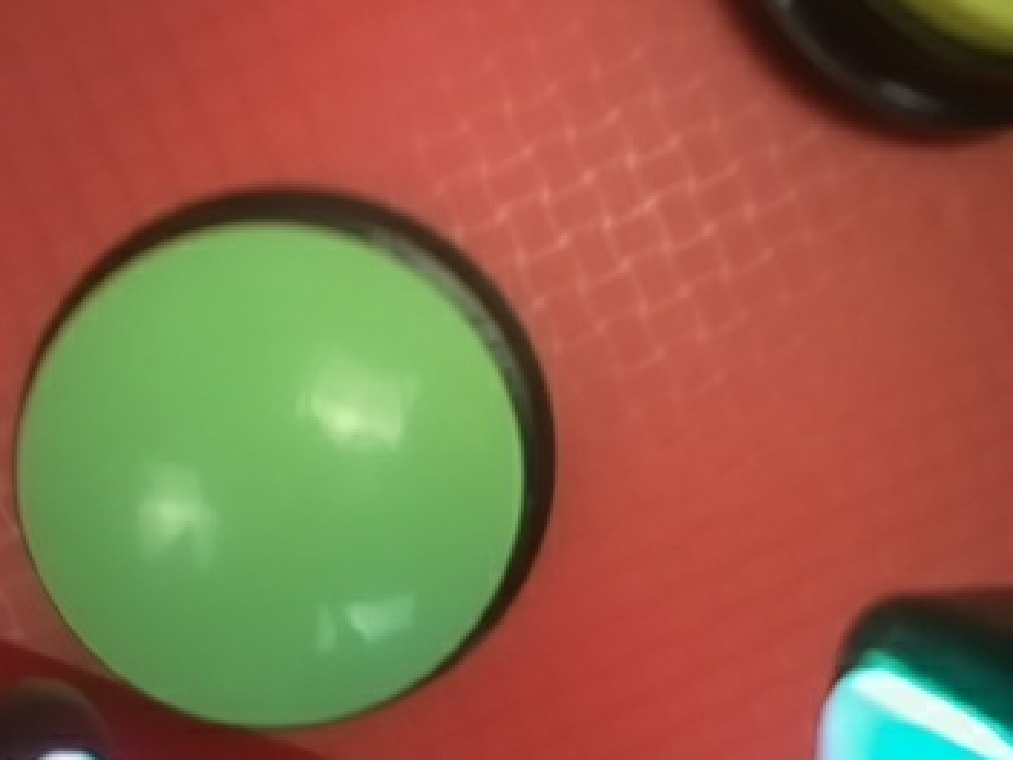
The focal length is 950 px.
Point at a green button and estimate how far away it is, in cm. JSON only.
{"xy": [277, 473], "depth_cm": 12.5}
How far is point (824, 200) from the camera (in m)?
0.168
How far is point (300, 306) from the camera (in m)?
0.125
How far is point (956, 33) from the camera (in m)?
0.143
